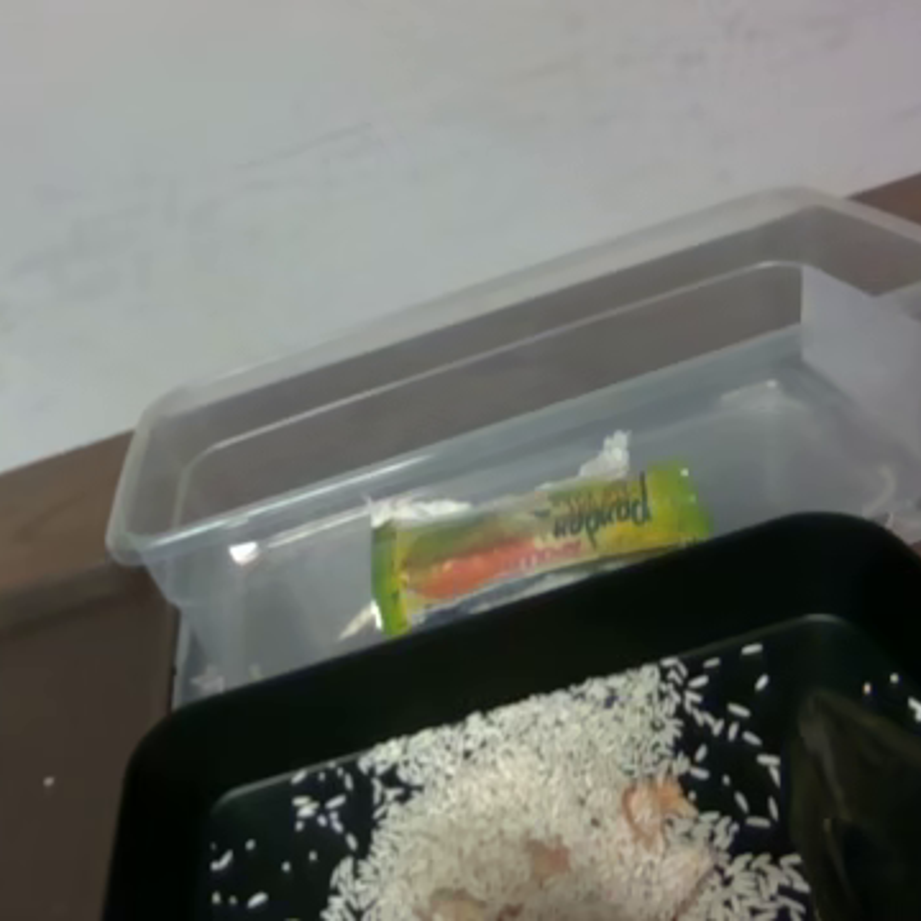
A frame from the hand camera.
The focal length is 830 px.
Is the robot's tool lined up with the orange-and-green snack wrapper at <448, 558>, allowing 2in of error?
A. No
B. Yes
A.

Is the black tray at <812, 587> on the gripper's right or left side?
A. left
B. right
B.

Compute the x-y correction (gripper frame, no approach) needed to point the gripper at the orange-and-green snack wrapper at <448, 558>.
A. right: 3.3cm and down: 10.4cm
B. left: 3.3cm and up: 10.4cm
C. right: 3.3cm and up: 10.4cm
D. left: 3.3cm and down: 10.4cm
A.

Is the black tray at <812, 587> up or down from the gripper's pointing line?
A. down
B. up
A.

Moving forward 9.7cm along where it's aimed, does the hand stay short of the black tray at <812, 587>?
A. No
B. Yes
B.

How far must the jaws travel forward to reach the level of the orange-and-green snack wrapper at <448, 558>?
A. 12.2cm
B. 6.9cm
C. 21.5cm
C.

